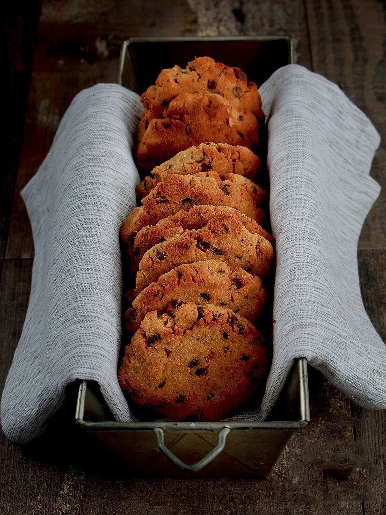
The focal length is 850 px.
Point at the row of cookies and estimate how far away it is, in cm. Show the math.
Location: (195, 268)
Endpoints: (190, 418), (203, 57)
Apparent size = √((203 − 190)² + (418 − 57)²) = 361 px
True size ≈ 18.9 cm
Distance from the camera = focal length × true size ÷ apparent size = 850 × 18.9 ÷ 361 = 44.5 cm
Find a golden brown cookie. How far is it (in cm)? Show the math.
Location: (194, 362)
Endpoints: (119, 370), (266, 354)
Apparent size = √((266 − 119)² + (370 − 354)²) = 148 px
True size ≈ 7.6 cm
Distance from the camera = focal length × true size ÷ apparent size = 850 × 7.6 ÷ 148 = 43.6 cm
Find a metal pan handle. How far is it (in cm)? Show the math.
Location: (201, 461)
Endpoints: (160, 451), (222, 450)
Apparent size = √((222 − 160)² + (451 − 450)²) = 62 px
True size ≈ 2.9 cm
Distance from the camera = focal length × true size ÷ apparent size = 850 × 2.9 ÷ 62 = 39.8 cm
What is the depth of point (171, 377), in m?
0.43
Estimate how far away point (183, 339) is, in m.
0.43
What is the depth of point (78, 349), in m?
0.43
